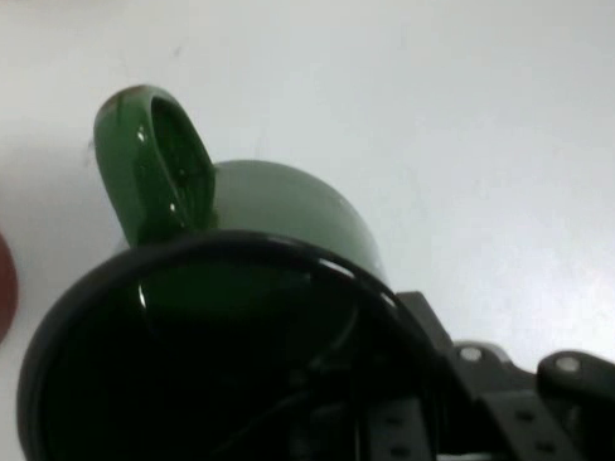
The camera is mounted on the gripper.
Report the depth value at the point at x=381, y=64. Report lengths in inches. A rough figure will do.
About 14 in from the camera.
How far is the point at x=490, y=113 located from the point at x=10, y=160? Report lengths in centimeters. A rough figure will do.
Around 22 cm, point to point.
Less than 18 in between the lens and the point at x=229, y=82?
yep
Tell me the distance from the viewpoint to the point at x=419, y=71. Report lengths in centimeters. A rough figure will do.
35 cm.
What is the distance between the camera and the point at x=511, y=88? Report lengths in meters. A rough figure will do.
0.35 m or so.
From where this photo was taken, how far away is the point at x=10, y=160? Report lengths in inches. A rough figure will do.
Depth: 14 in.
